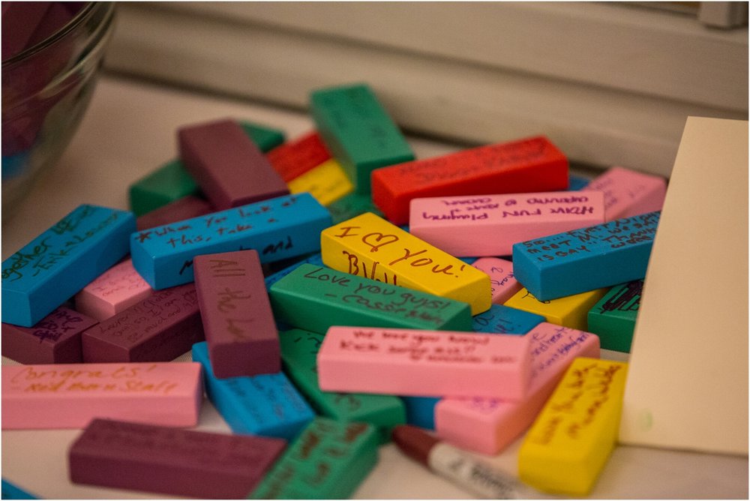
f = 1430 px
- What is the longest measurement of the green wooden block at pixel (360,303) in centimeters?
- 7.2cm
- Can you estimate how wide the purple wooden block at pixel (236,314) actually is in centimeters?
- 2.4cm
- Give me a length estimate for the light blue block at pixel (229,235). Use centimeters.
- 7.7cm
